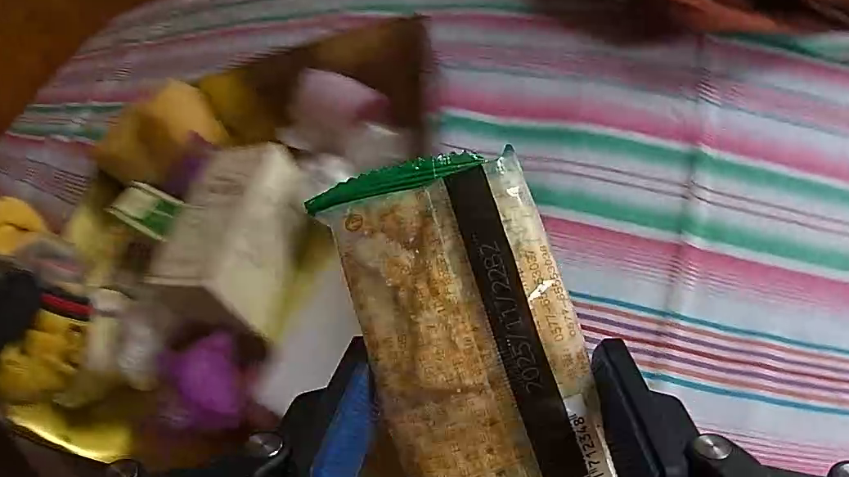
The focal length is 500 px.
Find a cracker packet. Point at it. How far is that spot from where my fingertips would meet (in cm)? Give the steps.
Where the fingertips would meet: pixel (490, 353), depth ≈ 12.9 cm
Cracker packet: pixel (467, 320), depth ≈ 10.8 cm
Forward = object depth - fingertip depth = 10.8 - 12.9 = -2.1 cm
Right of the fingertips ≈ -0.5 cm
Down from the fingertips ≈ -1.4 cm
Total distance = √(forward² + right² + down²) = √((-2.1)² + (-0.5)² + (-1.4)²) = 2.6 cm
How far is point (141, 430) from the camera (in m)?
0.224
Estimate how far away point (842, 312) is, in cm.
20.4
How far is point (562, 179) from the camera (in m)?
0.279
